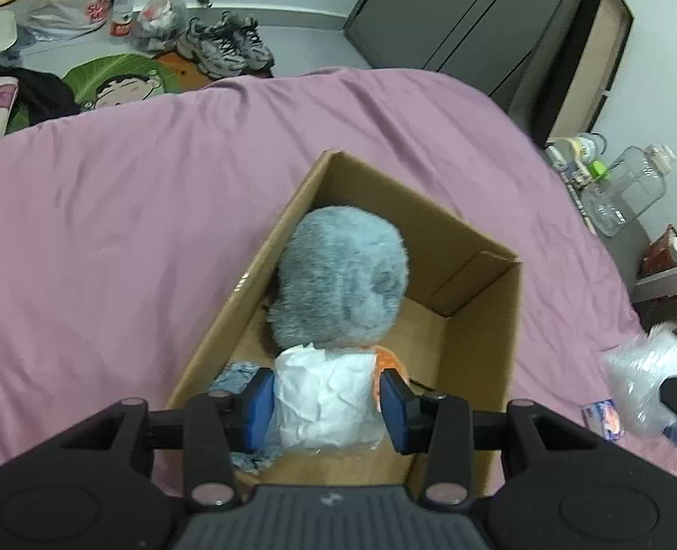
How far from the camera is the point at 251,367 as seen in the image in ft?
0.738

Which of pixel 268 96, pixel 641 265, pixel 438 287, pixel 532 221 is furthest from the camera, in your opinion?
pixel 641 265

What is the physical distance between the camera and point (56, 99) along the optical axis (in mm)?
697

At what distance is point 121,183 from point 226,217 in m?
0.090

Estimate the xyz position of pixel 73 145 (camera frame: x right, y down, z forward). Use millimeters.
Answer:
(-217, -108, 264)

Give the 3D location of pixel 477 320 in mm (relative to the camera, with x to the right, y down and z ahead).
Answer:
(99, 32, 271)

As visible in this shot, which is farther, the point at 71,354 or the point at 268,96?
the point at 268,96

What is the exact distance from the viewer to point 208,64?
0.950 m

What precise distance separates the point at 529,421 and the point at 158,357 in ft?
0.702

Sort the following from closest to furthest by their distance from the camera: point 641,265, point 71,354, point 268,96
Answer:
point 71,354, point 268,96, point 641,265

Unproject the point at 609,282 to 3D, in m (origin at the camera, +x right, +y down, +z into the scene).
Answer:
(0.404, 0.009, 0.497)

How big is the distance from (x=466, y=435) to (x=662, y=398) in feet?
0.519

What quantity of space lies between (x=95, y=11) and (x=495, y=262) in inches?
50.24

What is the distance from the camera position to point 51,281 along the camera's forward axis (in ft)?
0.703

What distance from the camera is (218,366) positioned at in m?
0.203

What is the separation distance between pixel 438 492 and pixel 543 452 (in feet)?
0.086

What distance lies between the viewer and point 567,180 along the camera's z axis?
2.221ft

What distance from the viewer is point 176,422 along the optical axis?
0.296 feet

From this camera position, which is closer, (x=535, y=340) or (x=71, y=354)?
(x=71, y=354)

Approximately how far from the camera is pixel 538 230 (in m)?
0.465

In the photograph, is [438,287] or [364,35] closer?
[438,287]

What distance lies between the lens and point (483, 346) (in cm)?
24.5

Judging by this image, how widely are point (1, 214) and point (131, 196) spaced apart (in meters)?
0.106
